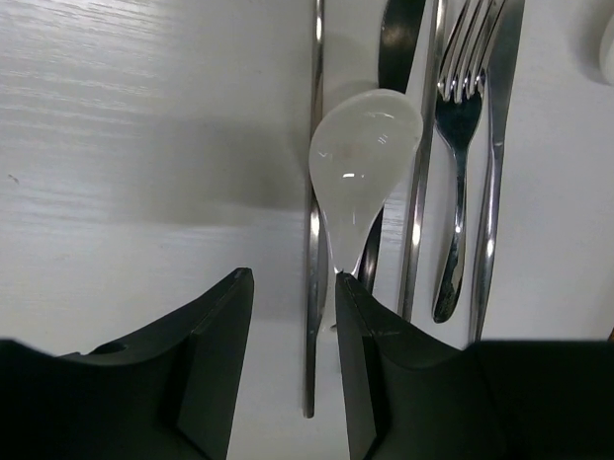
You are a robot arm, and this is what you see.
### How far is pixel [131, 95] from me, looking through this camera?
5.3 inches

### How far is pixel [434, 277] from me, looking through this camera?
8.2 inches

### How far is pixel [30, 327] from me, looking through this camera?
6.6 inches

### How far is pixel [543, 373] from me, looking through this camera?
1.3 inches

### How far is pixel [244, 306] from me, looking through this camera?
5.4 inches

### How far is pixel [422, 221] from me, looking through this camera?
7.4 inches

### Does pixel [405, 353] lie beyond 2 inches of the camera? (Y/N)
Y

